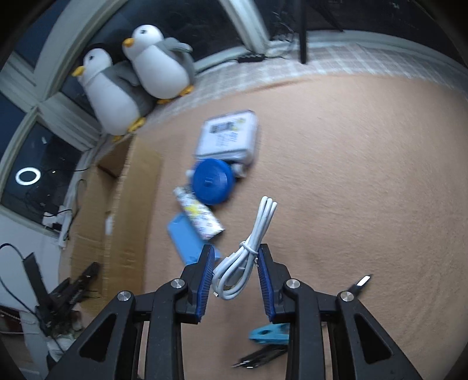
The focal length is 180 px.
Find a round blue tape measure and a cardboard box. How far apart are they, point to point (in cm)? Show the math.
Round blue tape measure: at (213, 180), depth ≈ 18.5 cm
Cardboard box: at (125, 210), depth ≈ 18.9 cm
Difference in the image plane ≈ 11.3 cm
Depth difference = 18.9 − 18.5 = 0.4 cm
Straight-line distance = √(difference in the image plane² + depth difference²) = √(11.3² + 0.4²) = 11.3 cm
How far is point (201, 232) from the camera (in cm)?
17.8
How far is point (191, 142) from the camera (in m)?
0.259
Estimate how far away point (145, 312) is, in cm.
6.0
